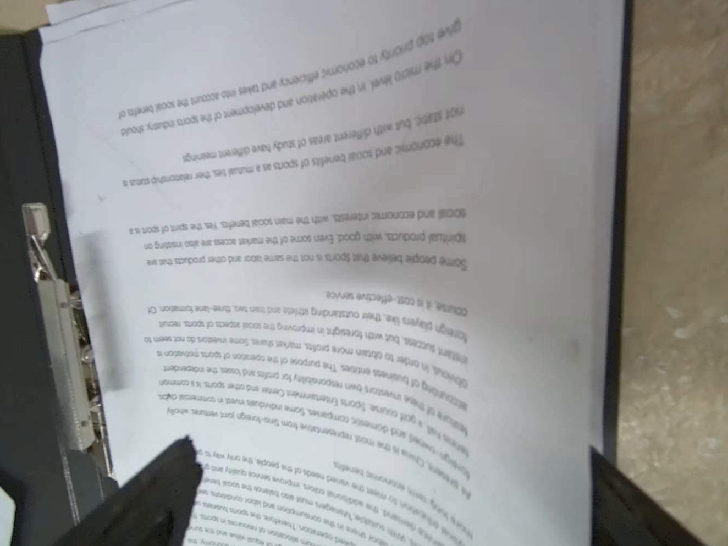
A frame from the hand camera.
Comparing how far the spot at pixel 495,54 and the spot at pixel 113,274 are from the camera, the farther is the spot at pixel 113,274.
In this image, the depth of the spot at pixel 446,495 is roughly 14.0 cm.
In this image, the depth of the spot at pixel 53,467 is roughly 21.5 cm.
